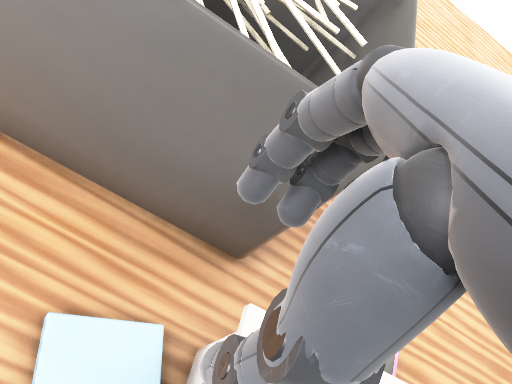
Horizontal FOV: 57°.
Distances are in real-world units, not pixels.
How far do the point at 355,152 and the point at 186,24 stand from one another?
139mm

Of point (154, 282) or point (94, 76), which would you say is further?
point (154, 282)

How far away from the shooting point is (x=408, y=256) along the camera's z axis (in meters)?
0.08

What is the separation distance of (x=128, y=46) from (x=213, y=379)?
221 millimetres

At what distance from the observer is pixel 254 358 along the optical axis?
0.12 metres

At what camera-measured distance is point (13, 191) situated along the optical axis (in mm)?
382

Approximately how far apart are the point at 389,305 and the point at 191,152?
28.1 cm

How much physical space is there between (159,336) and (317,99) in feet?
0.93

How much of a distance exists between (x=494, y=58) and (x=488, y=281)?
3.886ft

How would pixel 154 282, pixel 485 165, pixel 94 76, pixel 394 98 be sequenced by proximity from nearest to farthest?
pixel 485 165
pixel 394 98
pixel 94 76
pixel 154 282

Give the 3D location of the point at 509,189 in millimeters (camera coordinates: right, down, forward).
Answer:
(36, 0, 67)

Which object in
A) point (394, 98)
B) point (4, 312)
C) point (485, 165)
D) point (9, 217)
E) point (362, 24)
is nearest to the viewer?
point (485, 165)

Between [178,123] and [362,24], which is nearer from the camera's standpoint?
[178,123]

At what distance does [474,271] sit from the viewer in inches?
2.78

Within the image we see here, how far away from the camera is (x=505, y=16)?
1.61 meters

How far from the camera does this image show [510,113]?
77 mm

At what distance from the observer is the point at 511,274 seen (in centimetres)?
6.4

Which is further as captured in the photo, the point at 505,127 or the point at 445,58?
the point at 445,58

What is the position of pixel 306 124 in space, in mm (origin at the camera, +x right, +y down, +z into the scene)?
(18, -23, 164)

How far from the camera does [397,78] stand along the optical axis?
10.8cm

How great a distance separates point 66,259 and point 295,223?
0.815 feet

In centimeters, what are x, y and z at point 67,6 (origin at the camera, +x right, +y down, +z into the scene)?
(-11.2, -11.1, 28.0)

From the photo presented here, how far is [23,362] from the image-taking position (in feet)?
1.09
